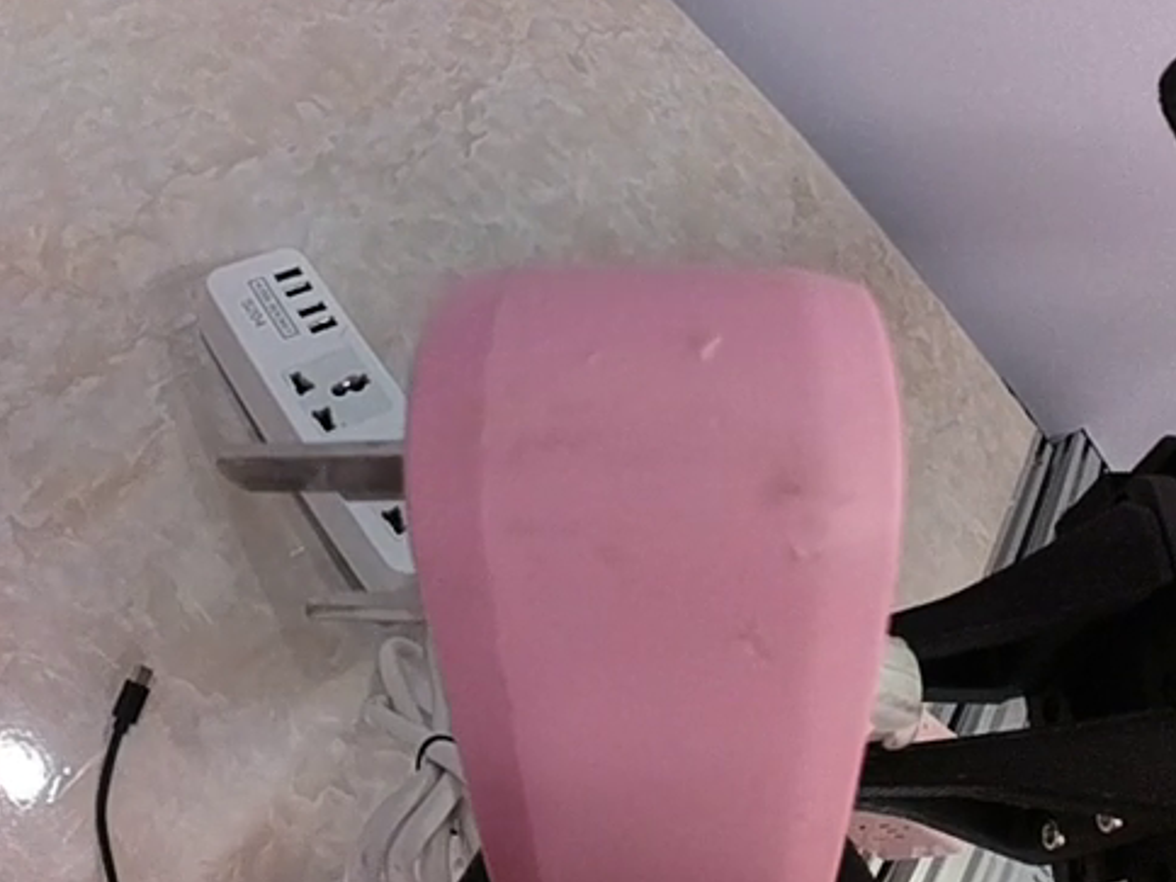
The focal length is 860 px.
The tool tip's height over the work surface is 24.8 cm.
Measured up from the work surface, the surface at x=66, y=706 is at 0.0 cm.
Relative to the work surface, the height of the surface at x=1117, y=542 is 26.7 cm.
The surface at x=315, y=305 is 3.5 cm above the work surface.
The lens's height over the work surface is 33.8 cm.
